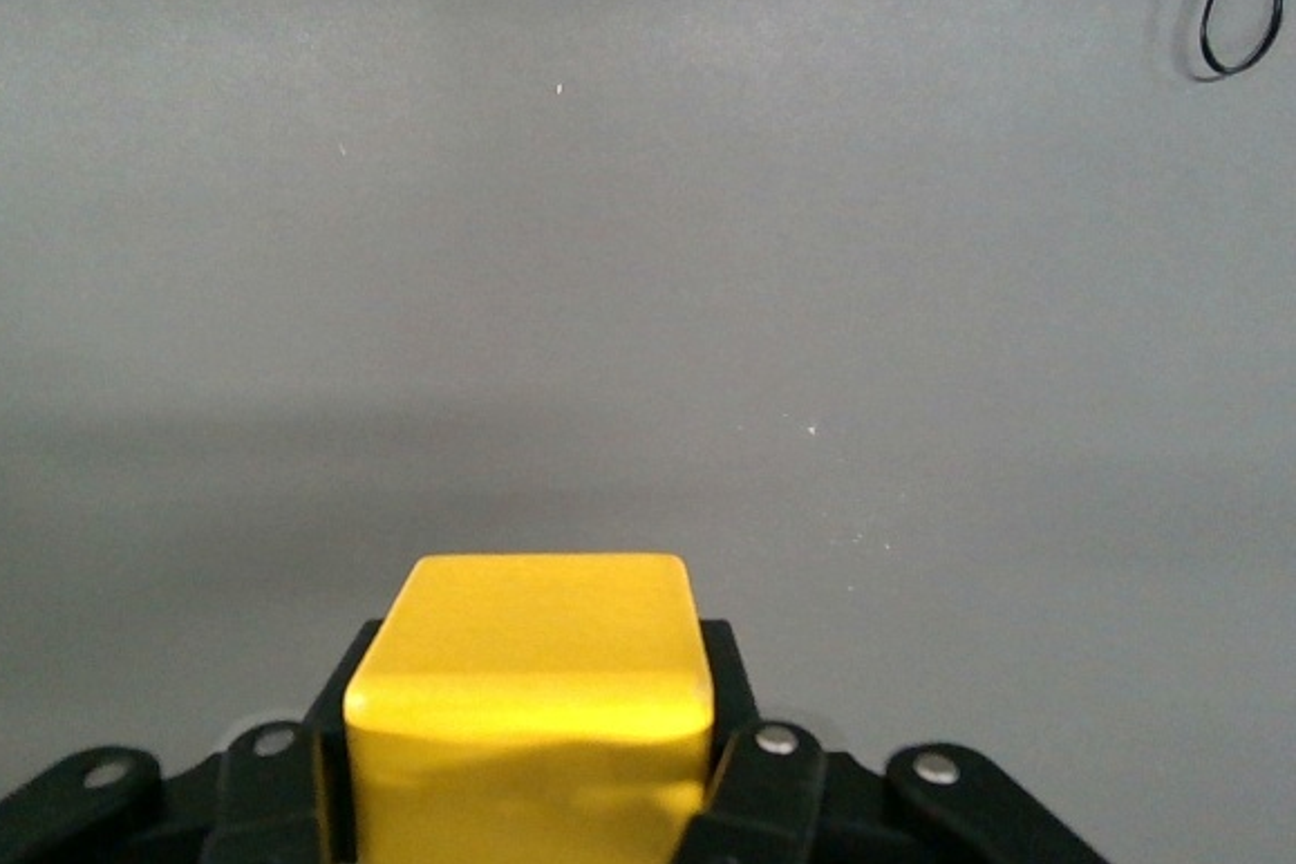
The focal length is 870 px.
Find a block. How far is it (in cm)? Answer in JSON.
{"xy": [529, 690], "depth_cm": 11.3}
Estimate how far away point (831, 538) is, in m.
0.508
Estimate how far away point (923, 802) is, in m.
0.102
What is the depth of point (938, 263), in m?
0.468
